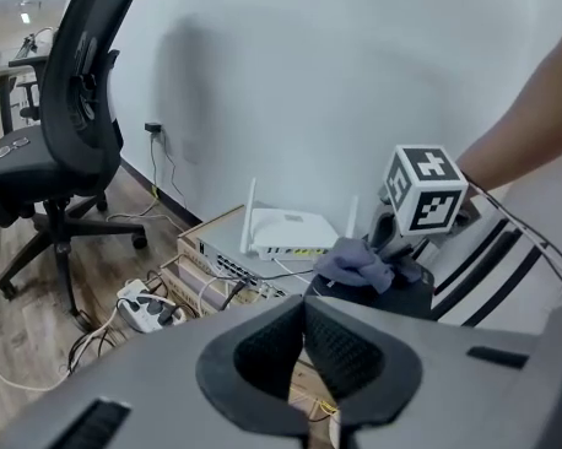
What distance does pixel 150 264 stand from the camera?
656 millimetres

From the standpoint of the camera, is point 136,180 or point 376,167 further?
point 136,180

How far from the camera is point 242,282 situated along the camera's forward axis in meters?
0.31

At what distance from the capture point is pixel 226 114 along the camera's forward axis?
49.8 cm

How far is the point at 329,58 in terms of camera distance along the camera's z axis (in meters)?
0.30

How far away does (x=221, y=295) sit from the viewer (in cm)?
35.6

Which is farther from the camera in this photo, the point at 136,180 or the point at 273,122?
the point at 136,180

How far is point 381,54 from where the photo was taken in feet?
0.81

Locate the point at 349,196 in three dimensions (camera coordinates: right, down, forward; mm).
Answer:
(165, -66, 424)

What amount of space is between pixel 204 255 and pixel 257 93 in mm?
419

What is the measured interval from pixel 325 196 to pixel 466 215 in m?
0.32

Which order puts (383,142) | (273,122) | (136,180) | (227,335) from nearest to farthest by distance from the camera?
(227,335)
(383,142)
(273,122)
(136,180)

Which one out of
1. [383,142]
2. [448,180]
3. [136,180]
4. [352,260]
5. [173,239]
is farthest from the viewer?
[136,180]

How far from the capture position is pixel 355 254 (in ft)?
0.80

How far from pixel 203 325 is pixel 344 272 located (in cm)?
20.7

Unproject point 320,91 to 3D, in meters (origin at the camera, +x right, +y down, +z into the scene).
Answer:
(0.084, -0.299, 0.346)

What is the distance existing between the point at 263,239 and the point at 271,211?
0.315ft

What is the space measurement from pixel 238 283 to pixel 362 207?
32.2 cm

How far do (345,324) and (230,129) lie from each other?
58.1 centimetres

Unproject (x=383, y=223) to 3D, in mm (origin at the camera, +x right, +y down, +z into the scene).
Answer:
(168, 1, 278)

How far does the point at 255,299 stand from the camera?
1.039ft

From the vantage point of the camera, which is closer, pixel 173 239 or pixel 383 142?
pixel 383 142

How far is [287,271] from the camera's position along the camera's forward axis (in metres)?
0.31
